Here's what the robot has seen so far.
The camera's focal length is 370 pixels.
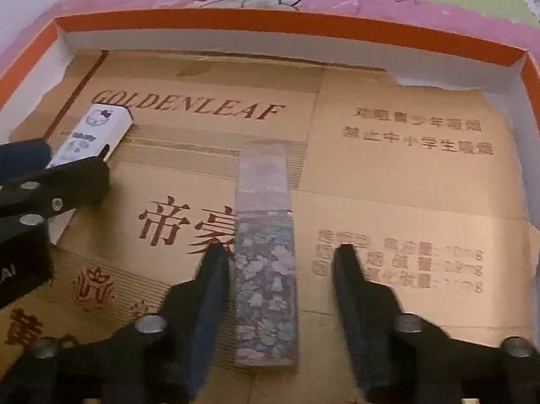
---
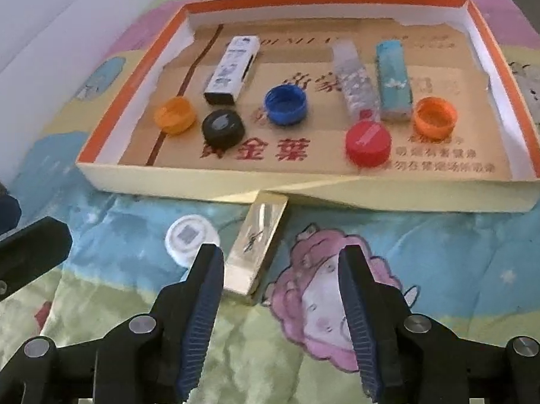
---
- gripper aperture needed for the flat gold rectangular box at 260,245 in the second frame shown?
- About 2.0 cm, judging by the image.
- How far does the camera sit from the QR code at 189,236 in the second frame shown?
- Roughly 19.8 cm from the viewpoint.
